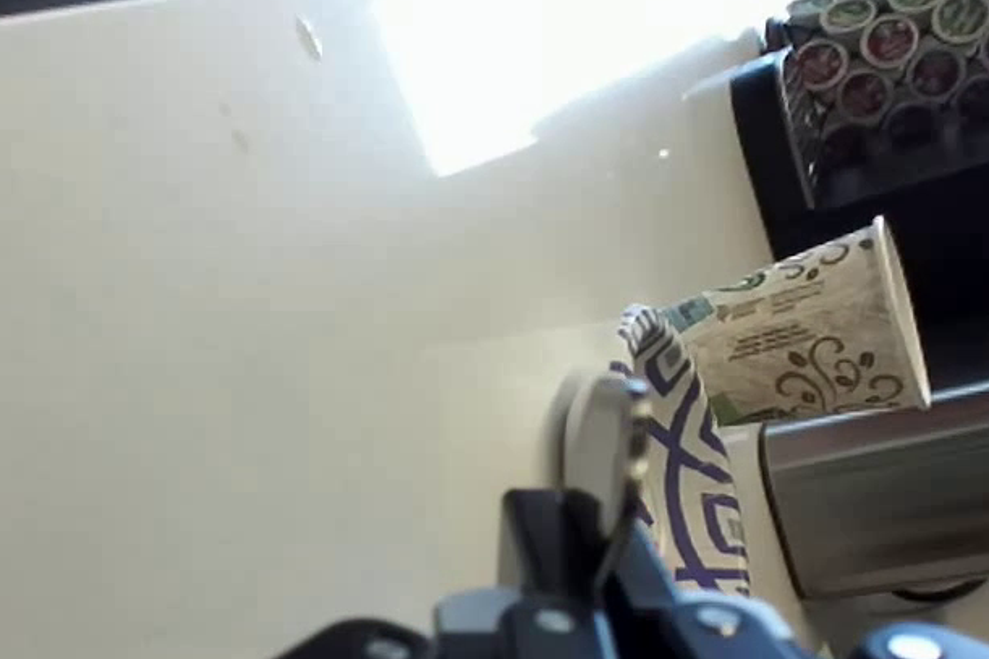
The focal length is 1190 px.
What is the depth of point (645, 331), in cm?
45.6
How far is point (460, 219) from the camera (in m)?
0.407
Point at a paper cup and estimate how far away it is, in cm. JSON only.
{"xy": [798, 337], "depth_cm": 51.7}
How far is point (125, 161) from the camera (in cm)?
25.1
